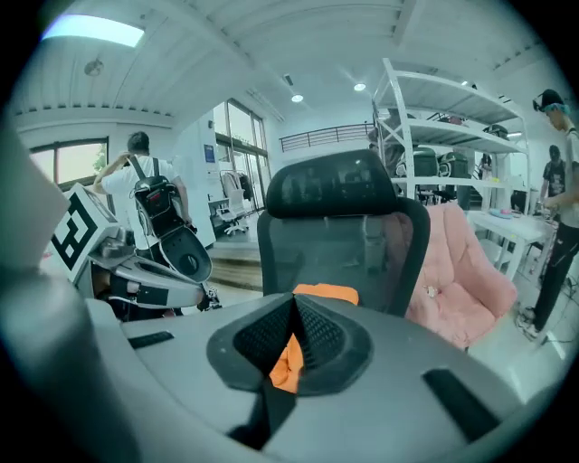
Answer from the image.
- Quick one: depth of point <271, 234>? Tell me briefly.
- Close to 1.6 feet.
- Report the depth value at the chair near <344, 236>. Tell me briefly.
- Approximately 1.3 feet.
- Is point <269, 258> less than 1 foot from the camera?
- no
